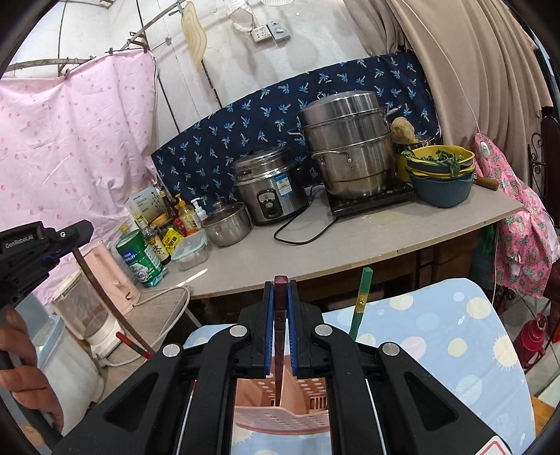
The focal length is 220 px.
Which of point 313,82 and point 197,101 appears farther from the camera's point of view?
point 197,101

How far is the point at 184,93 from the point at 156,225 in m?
0.72

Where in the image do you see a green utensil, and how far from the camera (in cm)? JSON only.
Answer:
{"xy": [360, 300], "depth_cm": 16.3}

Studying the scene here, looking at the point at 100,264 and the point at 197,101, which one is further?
the point at 197,101

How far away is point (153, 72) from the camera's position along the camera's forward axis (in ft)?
2.64

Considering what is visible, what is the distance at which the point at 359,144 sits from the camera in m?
0.53

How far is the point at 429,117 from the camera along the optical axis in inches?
25.57

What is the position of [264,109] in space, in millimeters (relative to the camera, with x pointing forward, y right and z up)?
(833, -73, 552)

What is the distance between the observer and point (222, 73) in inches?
33.35

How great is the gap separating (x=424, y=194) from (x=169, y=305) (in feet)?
2.61

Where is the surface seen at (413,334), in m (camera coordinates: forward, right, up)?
(0.283, 0.219, -0.164)

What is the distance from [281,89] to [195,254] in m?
0.76

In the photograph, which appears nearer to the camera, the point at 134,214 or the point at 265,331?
the point at 265,331

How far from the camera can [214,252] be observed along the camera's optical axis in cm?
78.1

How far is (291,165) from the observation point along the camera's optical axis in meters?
0.75

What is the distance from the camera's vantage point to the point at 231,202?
44.44 inches

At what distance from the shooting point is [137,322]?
19.27 inches

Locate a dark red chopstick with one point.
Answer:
(279,350)

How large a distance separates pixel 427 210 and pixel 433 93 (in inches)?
22.20
